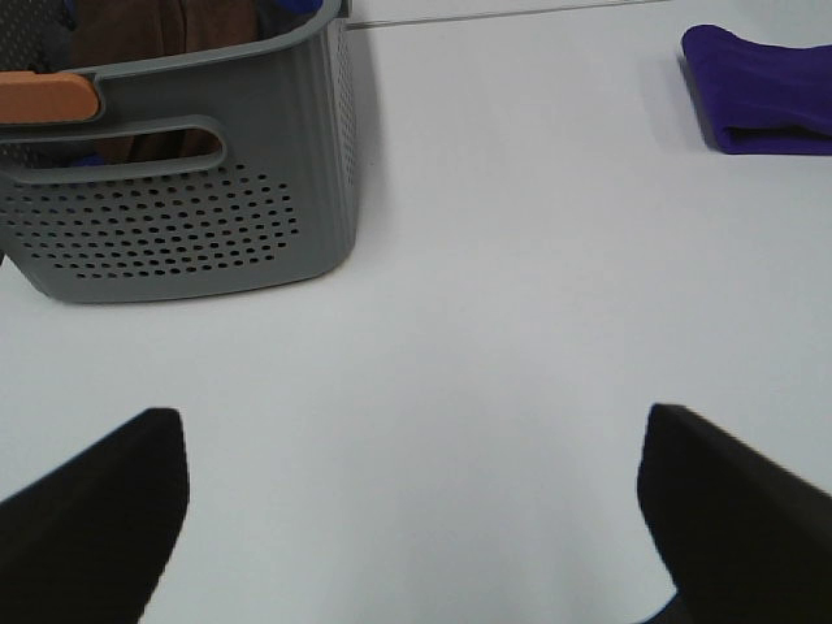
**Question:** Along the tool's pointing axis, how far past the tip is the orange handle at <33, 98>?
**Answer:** about 21 cm

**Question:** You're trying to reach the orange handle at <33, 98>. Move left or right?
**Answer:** left

